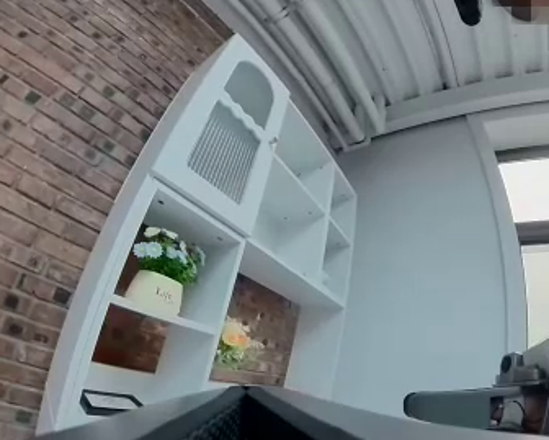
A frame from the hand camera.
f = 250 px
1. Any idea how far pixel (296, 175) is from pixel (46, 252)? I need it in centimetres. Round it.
About 113 centimetres
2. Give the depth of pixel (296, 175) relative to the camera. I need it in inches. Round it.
About 52 inches
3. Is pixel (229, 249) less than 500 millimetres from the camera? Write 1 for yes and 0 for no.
0
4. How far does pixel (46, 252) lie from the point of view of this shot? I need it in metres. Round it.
About 0.49 metres
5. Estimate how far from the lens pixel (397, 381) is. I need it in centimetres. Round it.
About 100 centimetres
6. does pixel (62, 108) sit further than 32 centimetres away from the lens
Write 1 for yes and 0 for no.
1
